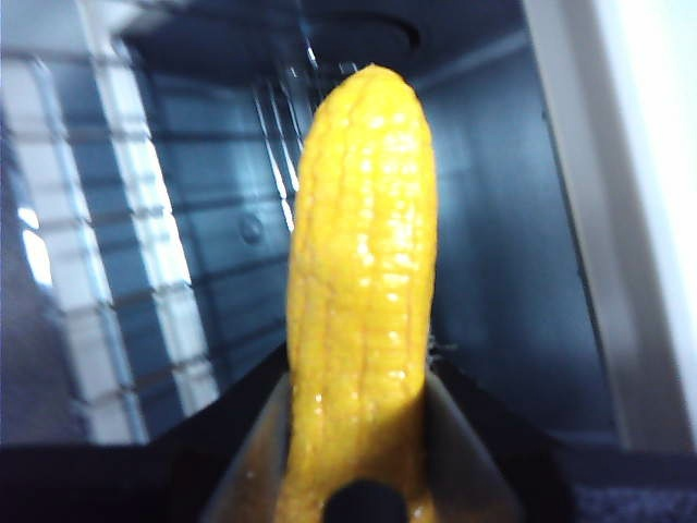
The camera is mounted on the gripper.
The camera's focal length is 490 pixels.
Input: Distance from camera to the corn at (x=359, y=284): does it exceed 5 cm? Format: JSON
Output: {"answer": true}
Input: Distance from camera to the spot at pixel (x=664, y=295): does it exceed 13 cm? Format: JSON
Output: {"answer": false}
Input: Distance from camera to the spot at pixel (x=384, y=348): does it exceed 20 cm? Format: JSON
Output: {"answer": false}
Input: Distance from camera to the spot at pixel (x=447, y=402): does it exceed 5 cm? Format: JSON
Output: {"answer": true}
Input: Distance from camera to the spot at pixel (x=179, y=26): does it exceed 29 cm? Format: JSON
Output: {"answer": false}
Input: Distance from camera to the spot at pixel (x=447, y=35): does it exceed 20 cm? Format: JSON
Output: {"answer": true}
